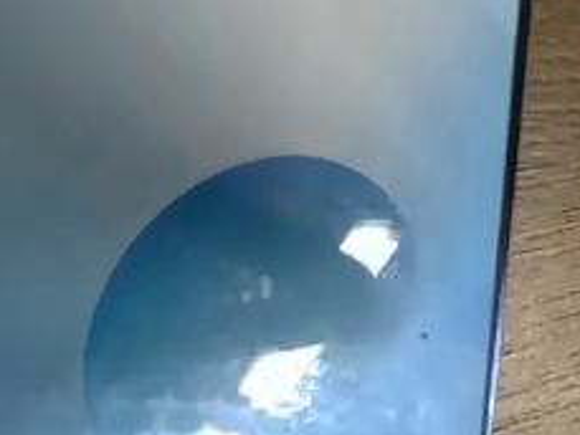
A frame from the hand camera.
What depth would a depth sensor at the camera report for point (246, 92)?
A) 14.1 cm B) 4.8 cm C) 8.2 cm

C) 8.2 cm

Tell me how far it is between point (452, 54) and point (512, 256).
A) 2.3 cm B) 4.2 cm

B) 4.2 cm

Between point (512, 256) and point (74, 423), what's closest to the camera?
A) point (512, 256) B) point (74, 423)

B) point (74, 423)

What distance separates point (74, 423) from point (277, 122)?
A) 3.7 cm B) 7.2 cm C) 1.9 cm D) 1.0 cm

A) 3.7 cm

Is point (452, 54) less than 20 cm away from where the picture was taken?
A) No B) Yes

B) Yes

What distance separates point (282, 256) from the camera?
A) 42.9 cm B) 19.5 cm C) 8.9 cm D) 4.1 cm

C) 8.9 cm

Please report the distance between the lens and point (36, 16).
A) 15.9 cm B) 7.2 cm

B) 7.2 cm

Looking at this photo, what's the depth of point (277, 122)?
A) 27.5 cm B) 18.5 cm C) 8.4 cm D) 12.5 cm

C) 8.4 cm

